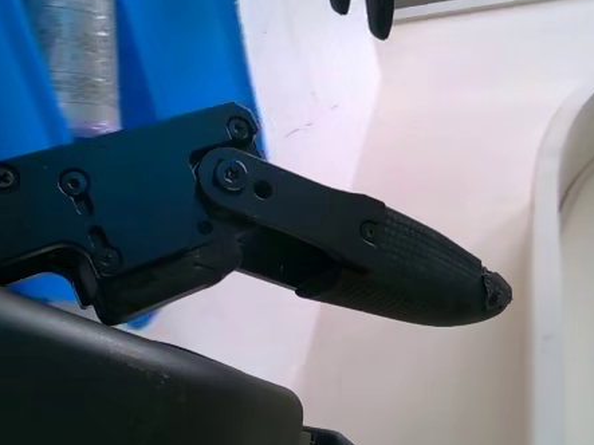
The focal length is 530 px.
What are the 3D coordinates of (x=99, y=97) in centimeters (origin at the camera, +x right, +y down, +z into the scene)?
(-6.5, -4.1, 17.4)

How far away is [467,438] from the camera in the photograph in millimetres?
404

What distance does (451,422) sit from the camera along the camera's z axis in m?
0.414

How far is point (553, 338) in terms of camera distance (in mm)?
330

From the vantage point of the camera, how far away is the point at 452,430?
0.411m

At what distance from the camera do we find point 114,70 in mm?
181

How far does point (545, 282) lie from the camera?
0.354m

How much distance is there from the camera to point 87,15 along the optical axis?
17.1 centimetres

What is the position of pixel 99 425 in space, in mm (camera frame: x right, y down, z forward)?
(-23, 23, 58)

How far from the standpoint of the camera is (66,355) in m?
0.056

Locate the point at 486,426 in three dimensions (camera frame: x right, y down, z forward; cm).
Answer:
(14.6, 15.8, 40.5)

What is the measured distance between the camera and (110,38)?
0.179m
